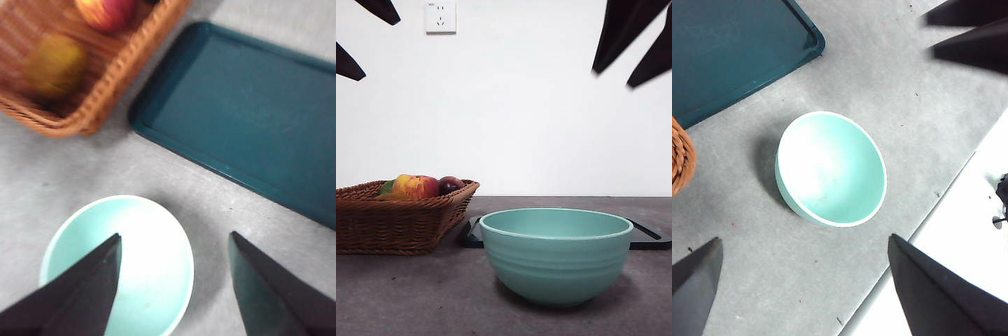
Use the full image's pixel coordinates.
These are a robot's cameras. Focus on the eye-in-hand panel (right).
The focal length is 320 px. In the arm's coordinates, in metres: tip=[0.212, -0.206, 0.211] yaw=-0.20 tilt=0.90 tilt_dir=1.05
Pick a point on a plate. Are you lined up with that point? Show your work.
Plate: at (696, 49)
Going straight down, the gripper lands at: (730, 295)
Offset right in the picture ≈ -0.066 m
Offset up in the picture ≈ 0.248 m
Picture right, in the arm's axes = (cos(yaw), sin(yaw)) = (cos(-0.20), sin(-0.20)) = (0.980, -0.199)
Picture up, in the arm's axes = (-sin(yaw), cos(yaw)) = (0.199, 0.980)
Move = offset right × picture right + offset up × picture up = -0.066 × (0.980, -0.199) + 0.248 × (0.199, 0.980) = (-0.015, 0.256) m
Goal = tip + move = (0.212, -0.206) + (-0.015, 0.256) = (0.197, 0.050) m
Distance to move = √((-0.015)² + 0.256²) = 0.256 m
Lined up (within 0.02 m)? 0.256 ≥ 0.02, so no
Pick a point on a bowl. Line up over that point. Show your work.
Bowl: at (831, 169)
Going straight down, the gripper lands at: (730, 295)
Offset right in the picture ≈ 0.104 m
Offset up in the picture ≈ 0.141 m
Picture right, in the arm's axes = (cos(yaw), sin(yaw)) = (cos(-0.20), sin(-0.20)) = (0.980, -0.199)
Picture up, in the arm's axes = (-sin(yaw), cos(yaw)) = (0.199, 0.980)
Move = offset right × picture right + offset up × picture up = 0.104 × (0.980, -0.199) + 0.141 × (0.199, 0.980) = (0.130, 0.117) m
Goal = tip + move = (0.212, -0.206) + (0.130, 0.117) = (0.342, -0.089) m
Distance to move = √(0.130² + 0.117²) = 0.175 m
Already lined up (within 0.02 m)? 0.175 ≥ 0.02, so no
